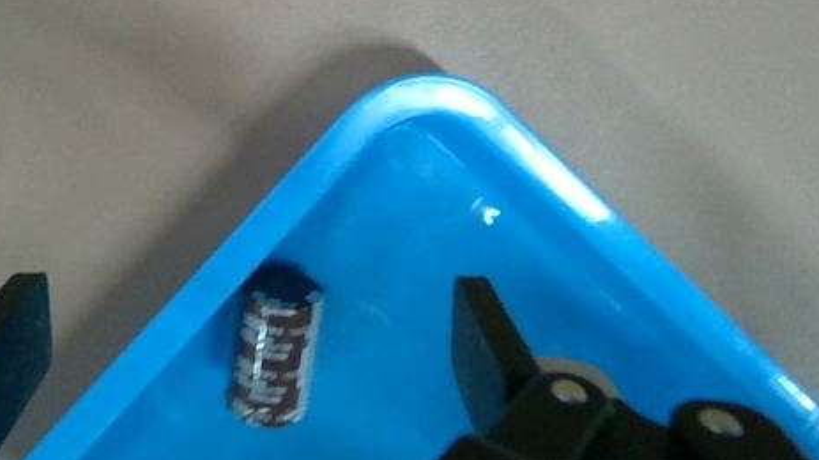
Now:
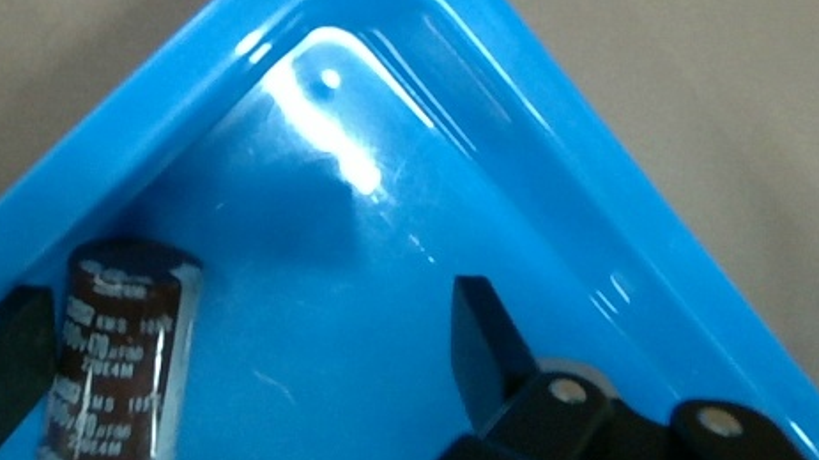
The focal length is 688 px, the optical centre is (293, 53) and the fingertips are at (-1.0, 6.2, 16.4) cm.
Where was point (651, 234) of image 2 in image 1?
[629, 258]
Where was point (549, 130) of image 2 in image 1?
[553, 197]
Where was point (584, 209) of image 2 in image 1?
[583, 242]
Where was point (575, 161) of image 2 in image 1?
[572, 217]
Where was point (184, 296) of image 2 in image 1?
[314, 311]
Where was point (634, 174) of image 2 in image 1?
[615, 221]
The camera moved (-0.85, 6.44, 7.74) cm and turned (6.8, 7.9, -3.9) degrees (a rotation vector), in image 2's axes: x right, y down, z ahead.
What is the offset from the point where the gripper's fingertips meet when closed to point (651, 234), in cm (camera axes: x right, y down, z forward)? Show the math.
In image 1: (629, 258)
Lens distortion: small
Without the rotation = (629, 258) rotated by (-6.8, -7.9, 3.9) degrees = (513, 356)
Disparity in x = 513 - 651 = -138 px
Pixels from centre = 513 - 293 = 220 px
Depth = (focal length · move right - pixels from centre · move ahead) / disparity = (688 · (-0.85) - 220 · 7.74) / (-138) = (-584.8 - 1702.8) / (-138) = -2287.6 / (-138) = 16.6 cm
Right of the camera = (x - centre x) · depth / focal length = (651 - 293) · 16.6 / 688 = 8.6 cm
Down from the camera = (y - centre y) · depth / focal length = (234 - 53) · 16.6 / 688 = 4.4 cm
From the fingertips = (right, down, depth) - fingertips = (8.6, 4.4, 16.6) - (-1.0, 6.2, 16.4) = (9.6, -1.8, 0.2) cm
Between the fingers? no
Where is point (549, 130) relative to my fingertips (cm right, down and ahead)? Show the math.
In image 1: (553, 197)
Lens distortion: small
Without the rotation = (553, 197) rotated by (-6.8, -7.9, 3.9) degrees = (443, 291)
Disparity in y = 291 - 130 = 161 px
Pixels from centre = 291 - 53 = 238 px
Depth = (focal length · move down - pixels from centre · move ahead) / disparity = (688 · 6.44 - 238 · 7.74) / 161 = (4430.72 - 1842.12) / 161 = 2588.6 / 161 = 16.1 cm
Right of the camera = (x - centre x) · depth / focal length = (549 - 293) · 16.1 / 688 = 6.0 cm
Down from the camera = (y - centre y) · depth / focal length = (130 - 53) · 16.1 / 688 = 1.8 cm
From the fingertips = (right, down, depth) - fingertips = (6.0, 1.8, 16.1) - (-1.0, 6.2, 16.4) = (7.0, -4.4, -0.3) cm
Between the fingers? no
